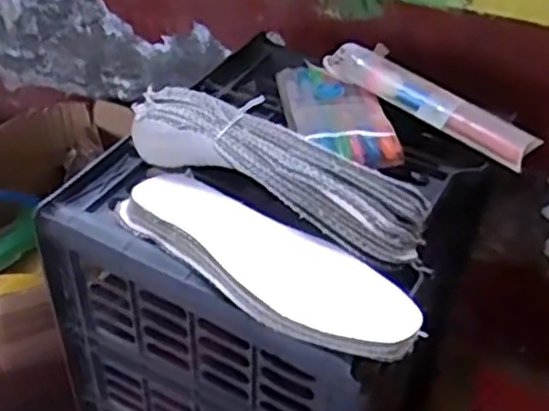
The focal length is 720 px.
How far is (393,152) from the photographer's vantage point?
0.604 metres

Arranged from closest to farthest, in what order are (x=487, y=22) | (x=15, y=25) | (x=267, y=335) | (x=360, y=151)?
1. (x=267, y=335)
2. (x=360, y=151)
3. (x=487, y=22)
4. (x=15, y=25)

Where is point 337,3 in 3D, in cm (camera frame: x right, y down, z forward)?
(7.1, -22.9, 81.3)

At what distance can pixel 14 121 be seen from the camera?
1.035 meters

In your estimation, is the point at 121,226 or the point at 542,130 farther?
the point at 542,130

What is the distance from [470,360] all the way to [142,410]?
51.3cm

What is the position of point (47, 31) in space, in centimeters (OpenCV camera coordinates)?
(-32.4, -24.8, 102.4)

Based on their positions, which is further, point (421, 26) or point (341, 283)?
point (421, 26)

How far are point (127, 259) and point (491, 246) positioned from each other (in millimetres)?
571

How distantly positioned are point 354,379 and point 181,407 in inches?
8.92

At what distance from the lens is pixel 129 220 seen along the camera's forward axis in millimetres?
531

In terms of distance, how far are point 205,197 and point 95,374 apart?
23.2cm

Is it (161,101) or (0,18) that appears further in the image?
(0,18)

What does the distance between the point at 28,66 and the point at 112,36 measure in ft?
0.575

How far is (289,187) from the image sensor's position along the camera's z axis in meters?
0.504

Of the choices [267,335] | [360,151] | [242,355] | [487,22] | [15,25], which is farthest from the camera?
[15,25]

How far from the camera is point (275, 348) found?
1.562 feet

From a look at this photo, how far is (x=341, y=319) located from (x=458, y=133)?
8.91 inches

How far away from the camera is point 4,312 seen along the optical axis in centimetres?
74.6

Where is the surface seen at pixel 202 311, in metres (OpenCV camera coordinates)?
(-0.051, 0.075, 0.508)

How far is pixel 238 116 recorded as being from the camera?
0.548 meters

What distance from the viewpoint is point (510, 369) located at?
39.61 inches

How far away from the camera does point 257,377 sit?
53.3 cm
